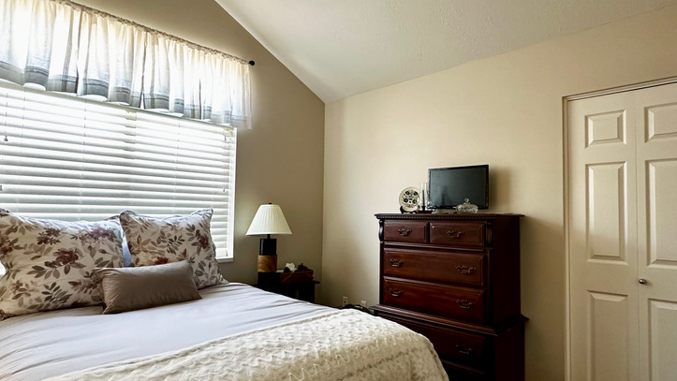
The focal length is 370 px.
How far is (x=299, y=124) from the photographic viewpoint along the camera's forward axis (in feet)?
12.6

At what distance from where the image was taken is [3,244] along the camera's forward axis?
2149 millimetres

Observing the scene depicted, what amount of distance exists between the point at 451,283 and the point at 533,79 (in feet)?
4.85

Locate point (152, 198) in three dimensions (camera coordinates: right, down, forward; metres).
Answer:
(-1.38, 0.07, 3.02)

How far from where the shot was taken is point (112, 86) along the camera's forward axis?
9.14 ft

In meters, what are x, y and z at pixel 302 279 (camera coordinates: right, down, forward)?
(-0.29, 0.80, 3.33)

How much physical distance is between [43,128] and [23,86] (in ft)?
0.86

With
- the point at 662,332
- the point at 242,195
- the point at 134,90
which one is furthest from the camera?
the point at 242,195

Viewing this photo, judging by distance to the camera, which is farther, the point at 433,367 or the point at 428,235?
the point at 428,235

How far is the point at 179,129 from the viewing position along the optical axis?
320cm

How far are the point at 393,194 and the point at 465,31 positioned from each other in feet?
4.67

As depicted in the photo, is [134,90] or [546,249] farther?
[134,90]

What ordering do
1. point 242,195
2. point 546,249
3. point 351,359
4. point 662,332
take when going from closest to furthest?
point 351,359 < point 662,332 < point 546,249 < point 242,195

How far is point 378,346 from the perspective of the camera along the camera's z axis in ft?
4.51

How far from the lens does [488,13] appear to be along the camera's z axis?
7.60ft

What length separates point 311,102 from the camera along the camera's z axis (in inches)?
156

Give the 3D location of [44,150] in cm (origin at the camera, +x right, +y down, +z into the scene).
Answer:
(-182, -25, 263)

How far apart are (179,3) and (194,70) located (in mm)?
555

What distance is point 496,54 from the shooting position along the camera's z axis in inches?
101

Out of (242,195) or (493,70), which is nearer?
(493,70)

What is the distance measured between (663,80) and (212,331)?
2.62 m

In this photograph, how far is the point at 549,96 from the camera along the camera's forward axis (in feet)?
7.41

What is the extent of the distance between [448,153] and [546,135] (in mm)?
744
